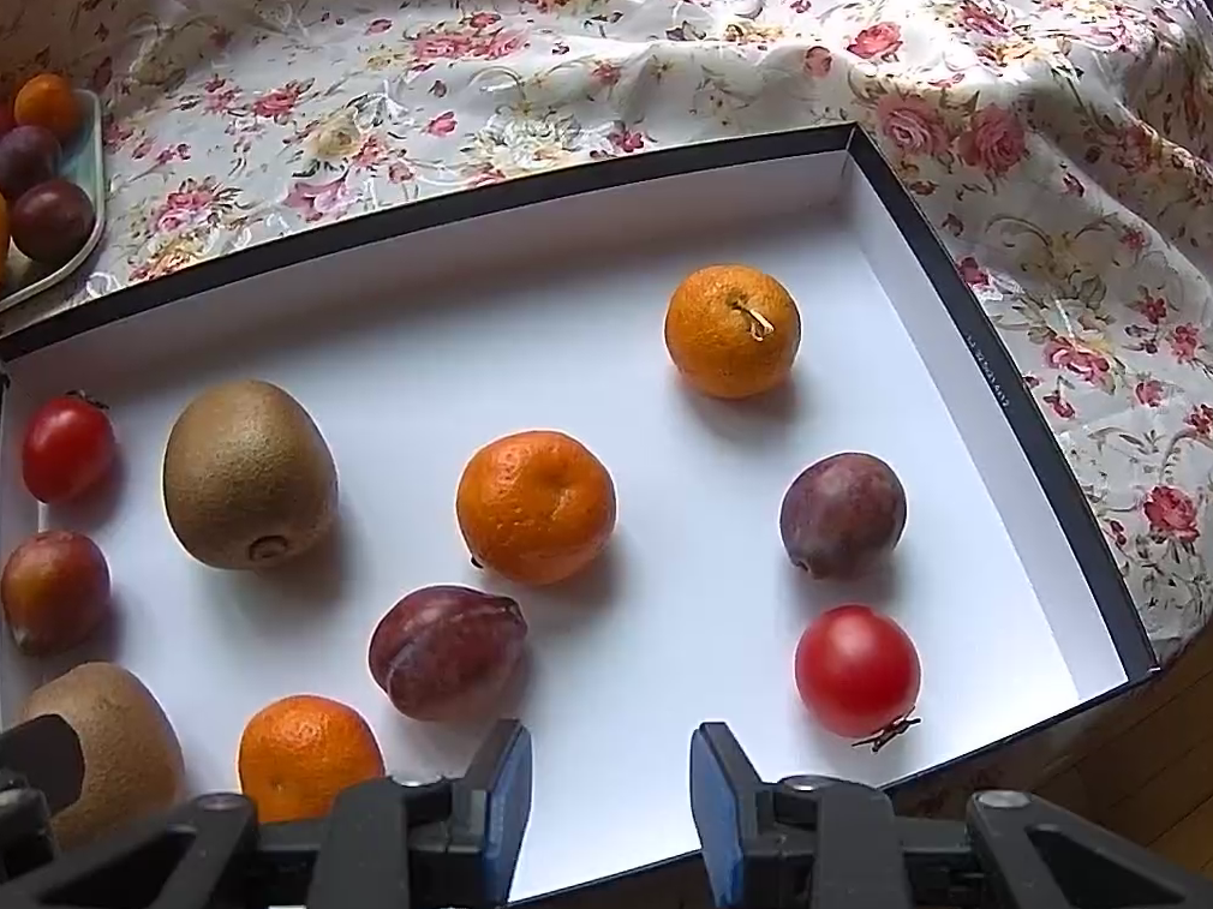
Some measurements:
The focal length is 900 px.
<question>Were the red tomato seen at column 858, row 670 and the brown kiwi swapped, would the camera then see the red tomato seen at column 858, row 670 to the right or left of the brown kiwi?</question>
<answer>left</answer>
<question>If something struck the mandarin seen at column 309, row 758 on its left as seen in the photo, would the mandarin seen at column 309, row 758 move toward the middle or the edge of the frame?</question>
<answer>the middle</answer>
<question>Which side of the brown kiwi, right or left as the camera sees it, would you poke so that it slides farther from the red tomato seen at column 858, row 670?</question>
<answer>right</answer>
